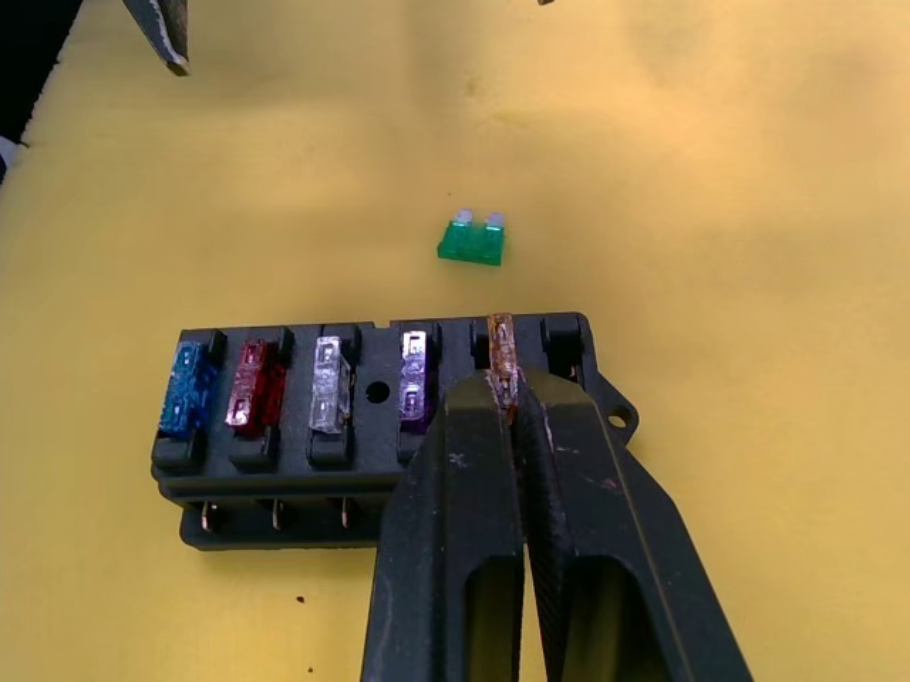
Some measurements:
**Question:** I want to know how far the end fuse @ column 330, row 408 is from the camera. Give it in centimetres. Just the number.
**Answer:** 11.4

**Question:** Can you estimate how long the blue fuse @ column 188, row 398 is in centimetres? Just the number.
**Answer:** 2.1

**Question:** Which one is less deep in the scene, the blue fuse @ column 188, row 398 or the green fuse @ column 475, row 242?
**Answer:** blue fuse

